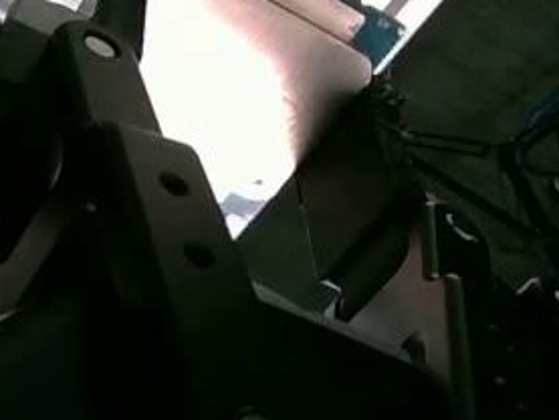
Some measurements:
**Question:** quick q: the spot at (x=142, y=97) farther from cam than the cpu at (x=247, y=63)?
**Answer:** No

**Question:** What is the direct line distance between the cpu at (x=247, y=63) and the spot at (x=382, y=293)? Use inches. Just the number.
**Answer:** 1.8

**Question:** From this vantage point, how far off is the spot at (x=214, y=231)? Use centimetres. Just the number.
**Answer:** 8.3

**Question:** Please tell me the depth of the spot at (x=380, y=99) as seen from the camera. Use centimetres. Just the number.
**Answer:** 14.6

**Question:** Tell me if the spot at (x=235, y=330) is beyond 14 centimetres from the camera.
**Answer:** No

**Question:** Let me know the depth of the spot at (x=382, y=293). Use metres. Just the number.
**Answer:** 0.121

